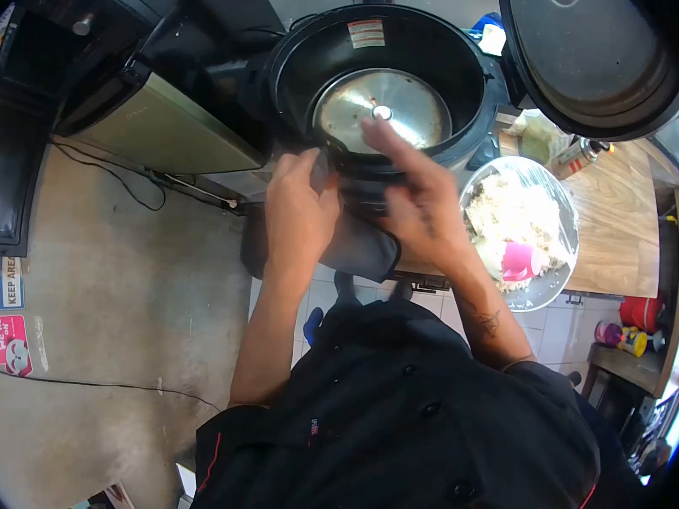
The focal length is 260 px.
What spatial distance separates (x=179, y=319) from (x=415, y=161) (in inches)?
45.31

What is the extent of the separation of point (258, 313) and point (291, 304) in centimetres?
4.9

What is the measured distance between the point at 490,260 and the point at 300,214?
1.340 ft

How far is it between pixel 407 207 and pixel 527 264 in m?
0.341

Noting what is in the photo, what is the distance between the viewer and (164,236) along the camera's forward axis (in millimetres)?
891

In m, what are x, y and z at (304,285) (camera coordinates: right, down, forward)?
(-0.040, 0.035, 0.295)

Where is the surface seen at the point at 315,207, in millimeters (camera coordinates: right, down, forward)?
(-26, -51, 283)

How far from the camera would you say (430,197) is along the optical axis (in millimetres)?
237

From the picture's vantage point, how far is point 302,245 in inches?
11.06

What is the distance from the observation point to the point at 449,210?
0.245 m

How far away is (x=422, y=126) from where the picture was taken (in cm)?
47.4

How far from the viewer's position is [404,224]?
0.261m

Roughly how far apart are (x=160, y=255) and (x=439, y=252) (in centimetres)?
103.0

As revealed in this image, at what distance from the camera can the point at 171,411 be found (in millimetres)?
886

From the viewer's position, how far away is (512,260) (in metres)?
0.427

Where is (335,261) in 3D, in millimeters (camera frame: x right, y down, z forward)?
(-9, 16, 641)

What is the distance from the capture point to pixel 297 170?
0.285m
